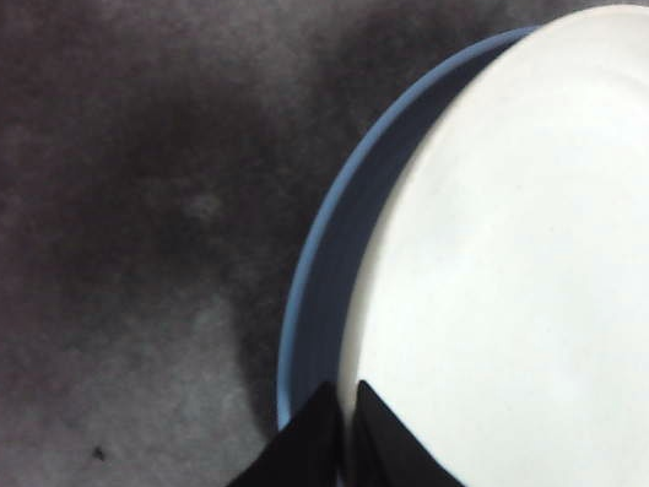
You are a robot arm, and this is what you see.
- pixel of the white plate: (546, 302)
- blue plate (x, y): (314, 302)
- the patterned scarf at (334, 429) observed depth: not in the image
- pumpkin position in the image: can't see any pumpkin
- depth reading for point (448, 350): 14.3 cm
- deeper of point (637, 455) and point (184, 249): point (637, 455)
